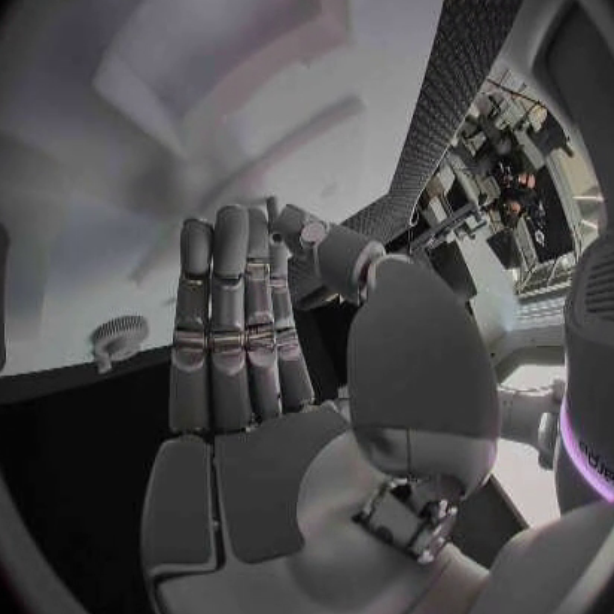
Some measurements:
Distance of the surface at column 362, row 185 from the lens?
18.1 cm
Distance of the surface at column 491, row 309 from the lens?
244.6 cm
Distance of the surface at column 449, row 255 from the lens?
98.2 cm
Distance of the surface at column 148, row 270 from the lens?
11.6 cm
Distance of the surface at column 139, row 340 from the lens?
16.4 cm
